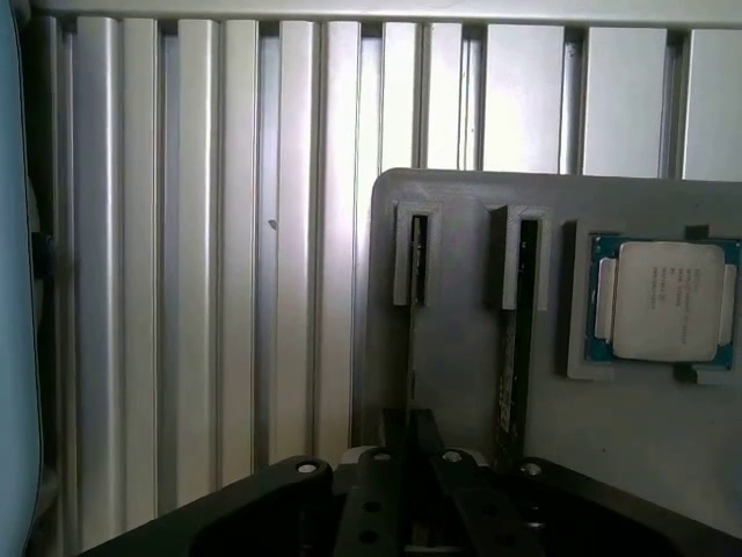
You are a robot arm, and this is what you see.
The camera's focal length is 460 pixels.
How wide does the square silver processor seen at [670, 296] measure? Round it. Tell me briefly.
Looks like 4 cm.
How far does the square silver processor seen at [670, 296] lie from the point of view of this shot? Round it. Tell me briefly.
It's about 16 cm away.
